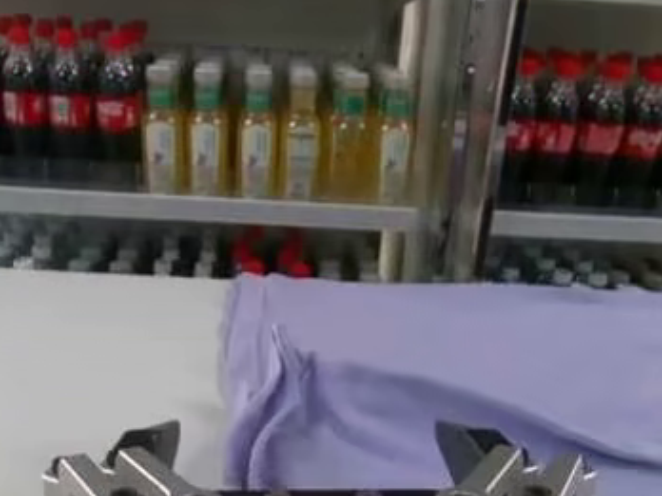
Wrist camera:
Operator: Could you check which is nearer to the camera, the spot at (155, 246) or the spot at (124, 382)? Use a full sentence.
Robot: When the spot at (155, 246) and the spot at (124, 382) are compared by distance to the camera, the closer is the spot at (124, 382).
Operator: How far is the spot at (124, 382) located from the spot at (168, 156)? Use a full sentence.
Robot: From the spot at (124, 382) to the spot at (168, 156) it is 692 millimeters.
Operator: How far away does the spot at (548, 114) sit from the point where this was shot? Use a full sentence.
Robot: In camera coordinates, the spot at (548, 114) has a depth of 1025 millimeters.
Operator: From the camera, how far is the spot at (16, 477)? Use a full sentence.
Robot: The distance from the camera to the spot at (16, 477) is 248 millimeters.
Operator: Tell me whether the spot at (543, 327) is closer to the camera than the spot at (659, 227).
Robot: yep
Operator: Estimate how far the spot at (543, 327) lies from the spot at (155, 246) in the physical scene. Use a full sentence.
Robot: distance from the spot at (155, 246) to the spot at (543, 327) is roughly 905 millimeters
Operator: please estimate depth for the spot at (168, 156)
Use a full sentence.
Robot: The z-distance from the camera to the spot at (168, 156) is 965 millimeters.
